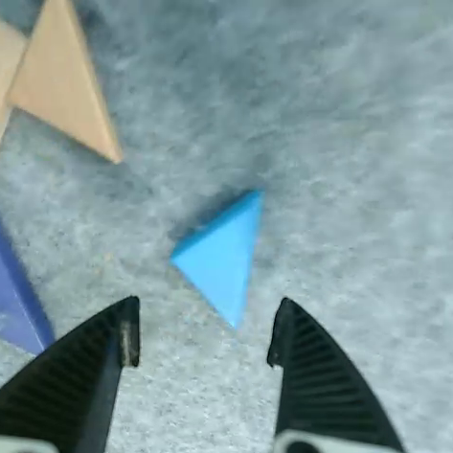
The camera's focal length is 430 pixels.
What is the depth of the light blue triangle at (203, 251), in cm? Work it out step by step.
Real size ≈ 2.4 cm
Edge pixels: (175, 246), (251, 260)
Size in pixels = sqrt((251 - 175)^2 + (260 - 246)^2) = 77 px
Distance = focal length * real size / size in pixels = 430 * 2.4 / 77 = 13.4 cm
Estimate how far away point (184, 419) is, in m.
0.180
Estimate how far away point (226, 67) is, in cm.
11.7
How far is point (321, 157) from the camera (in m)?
0.124
